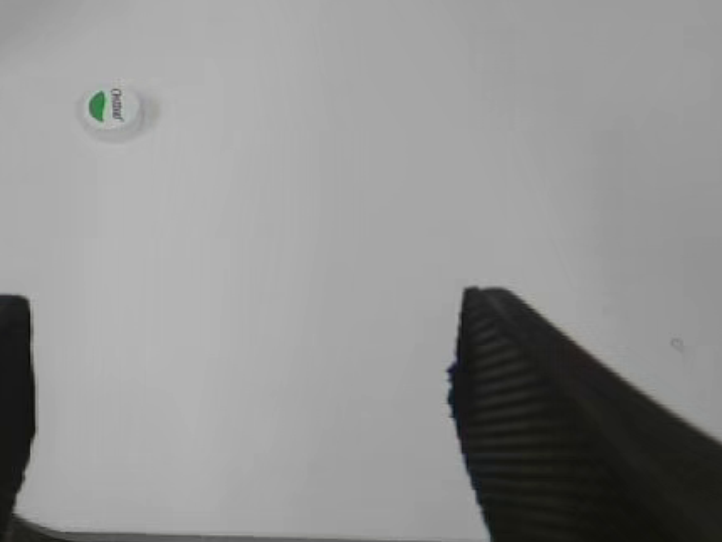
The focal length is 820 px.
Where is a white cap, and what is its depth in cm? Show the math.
Location: (109, 111)
Edge pixels: (79, 113), (141, 113)
Size in the image = 141 - 79 = 62 px
Actual size: about 3.2 cm
Distance = focal length * actual size / size in the image = 820 * 3.2 / 62 = 42.3 cm
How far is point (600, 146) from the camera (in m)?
0.433
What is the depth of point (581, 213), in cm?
40.9
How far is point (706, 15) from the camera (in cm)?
49.2
